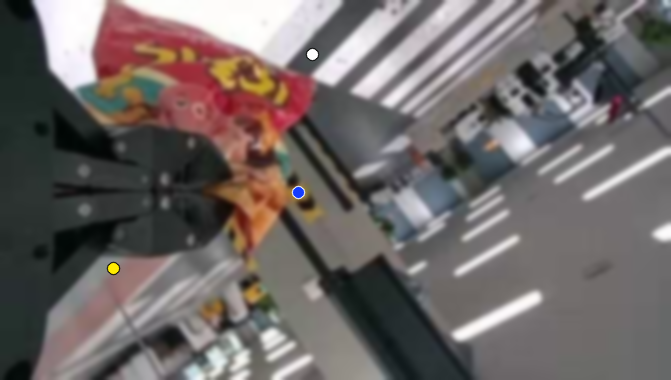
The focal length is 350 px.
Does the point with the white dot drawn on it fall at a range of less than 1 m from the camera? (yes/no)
no

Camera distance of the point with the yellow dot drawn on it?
3.12 m

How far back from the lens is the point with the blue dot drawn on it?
2.30 m

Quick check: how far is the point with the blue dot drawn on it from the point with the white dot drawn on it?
0.88 m

